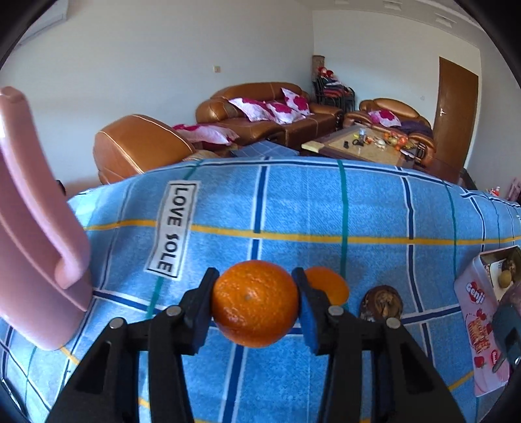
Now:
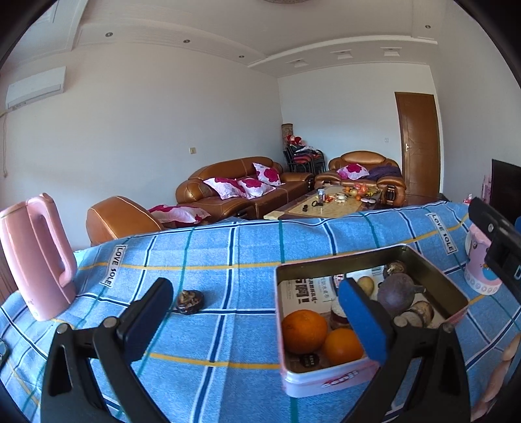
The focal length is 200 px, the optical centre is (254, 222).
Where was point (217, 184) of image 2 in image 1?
[244, 105]
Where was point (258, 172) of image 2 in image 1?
[287, 98]
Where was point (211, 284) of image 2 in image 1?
[389, 269]
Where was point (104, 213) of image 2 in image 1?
[117, 135]
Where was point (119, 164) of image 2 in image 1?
[132, 83]
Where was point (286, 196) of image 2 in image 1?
[316, 127]
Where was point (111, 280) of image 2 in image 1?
[172, 262]
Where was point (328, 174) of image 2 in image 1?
[360, 114]
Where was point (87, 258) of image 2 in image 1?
[103, 206]
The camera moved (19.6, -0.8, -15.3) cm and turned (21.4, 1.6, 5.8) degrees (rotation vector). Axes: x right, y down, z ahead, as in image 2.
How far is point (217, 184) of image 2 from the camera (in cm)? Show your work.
In image 1: (244, 105)
Lens distortion: too large to triangulate
Depth ~ 228.4 cm
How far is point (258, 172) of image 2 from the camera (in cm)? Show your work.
In image 1: (287, 98)
Lens distortion: too large to triangulate
Depth ~ 300.7 cm
